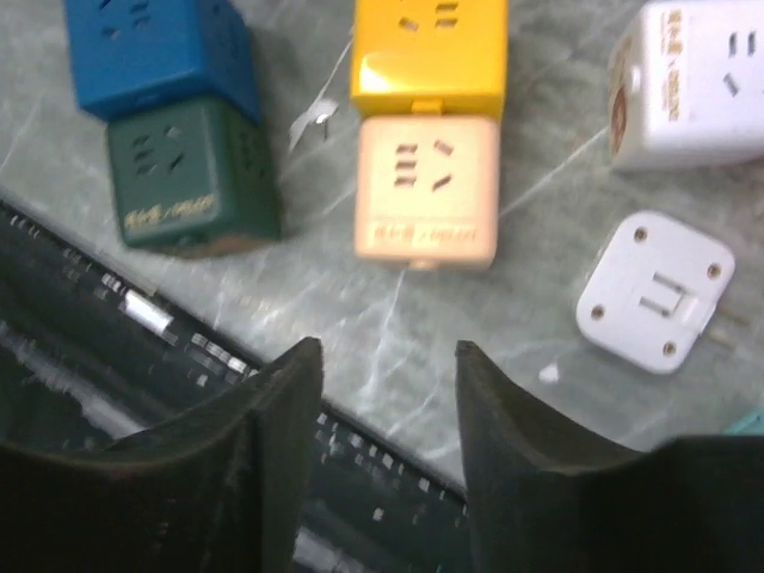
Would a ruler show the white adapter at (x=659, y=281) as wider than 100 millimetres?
No.
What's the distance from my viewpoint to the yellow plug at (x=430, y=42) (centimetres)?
About 19.3 centimetres.
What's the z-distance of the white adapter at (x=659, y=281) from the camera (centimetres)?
About 23.4 centimetres.
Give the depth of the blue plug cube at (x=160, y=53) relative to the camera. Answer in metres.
About 0.206 metres.
